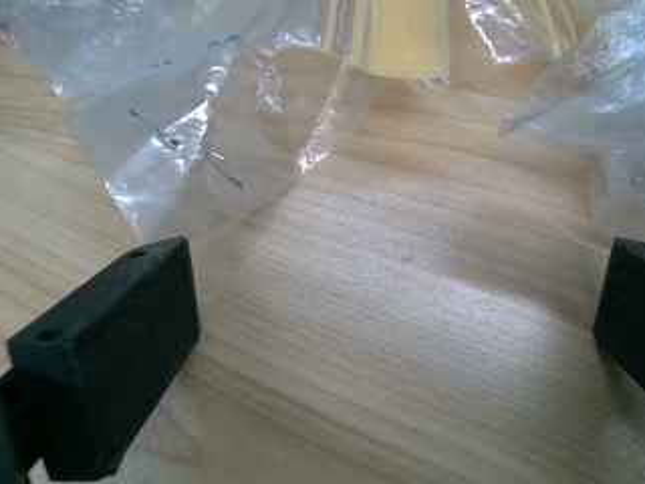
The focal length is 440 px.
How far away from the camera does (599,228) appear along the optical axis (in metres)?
0.103

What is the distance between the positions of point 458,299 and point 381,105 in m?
0.061

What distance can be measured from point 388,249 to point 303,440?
0.152 ft

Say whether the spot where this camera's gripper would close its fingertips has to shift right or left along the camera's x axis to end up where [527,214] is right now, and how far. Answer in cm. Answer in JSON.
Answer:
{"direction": "right", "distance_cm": 3.3}

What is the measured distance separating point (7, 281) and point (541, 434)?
12.5cm

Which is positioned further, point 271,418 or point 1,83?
point 1,83

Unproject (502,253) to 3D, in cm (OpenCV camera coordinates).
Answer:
(4.4, 0.3, 10.3)

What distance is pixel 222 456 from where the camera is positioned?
0.089m

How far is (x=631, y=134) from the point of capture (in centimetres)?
9.5

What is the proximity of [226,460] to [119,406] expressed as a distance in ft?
0.101

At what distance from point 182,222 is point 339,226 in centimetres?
3.8

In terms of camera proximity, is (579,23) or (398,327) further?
(579,23)

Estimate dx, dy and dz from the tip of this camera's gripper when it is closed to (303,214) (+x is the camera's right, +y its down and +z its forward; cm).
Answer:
(-2.3, -1.3, 0.1)

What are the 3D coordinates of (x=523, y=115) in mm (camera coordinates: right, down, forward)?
(55, -35, 116)

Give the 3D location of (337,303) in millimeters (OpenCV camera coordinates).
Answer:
(4, 14, 101)

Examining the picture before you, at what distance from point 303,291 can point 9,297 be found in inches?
2.71

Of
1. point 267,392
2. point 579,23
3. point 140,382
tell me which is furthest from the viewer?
point 579,23

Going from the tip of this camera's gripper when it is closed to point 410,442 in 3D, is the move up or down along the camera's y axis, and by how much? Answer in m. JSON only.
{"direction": "down", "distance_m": 0.034}

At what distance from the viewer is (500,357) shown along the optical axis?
92 mm

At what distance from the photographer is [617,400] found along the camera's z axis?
86 mm

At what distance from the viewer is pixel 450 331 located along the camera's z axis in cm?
9.6

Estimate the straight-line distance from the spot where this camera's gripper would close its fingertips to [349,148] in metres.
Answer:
0.035

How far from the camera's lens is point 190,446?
0.296 ft

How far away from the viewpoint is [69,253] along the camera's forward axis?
0.112 meters

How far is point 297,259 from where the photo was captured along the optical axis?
0.349 feet

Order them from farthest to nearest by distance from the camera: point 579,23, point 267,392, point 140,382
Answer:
point 579,23
point 267,392
point 140,382

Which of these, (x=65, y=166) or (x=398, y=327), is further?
(x=65, y=166)
